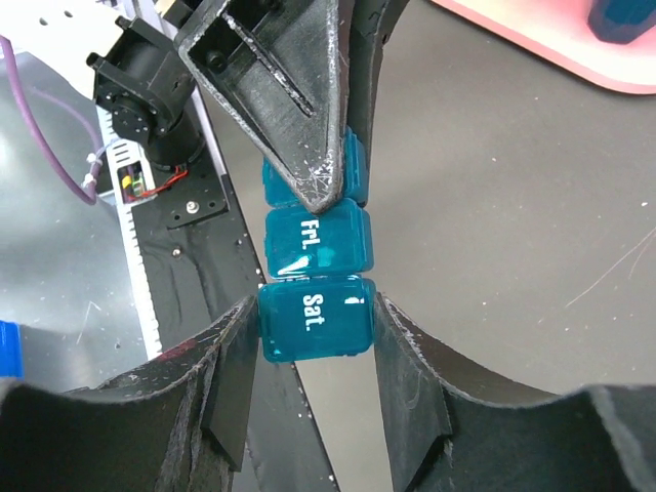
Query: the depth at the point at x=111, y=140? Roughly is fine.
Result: 19 in.
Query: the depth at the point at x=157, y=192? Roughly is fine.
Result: 18 in.
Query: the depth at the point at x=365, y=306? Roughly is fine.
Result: 6 in.
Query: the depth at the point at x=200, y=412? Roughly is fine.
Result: 3 in.
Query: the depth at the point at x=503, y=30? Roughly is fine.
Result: 20 in.
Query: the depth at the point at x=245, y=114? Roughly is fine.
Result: 6 in.
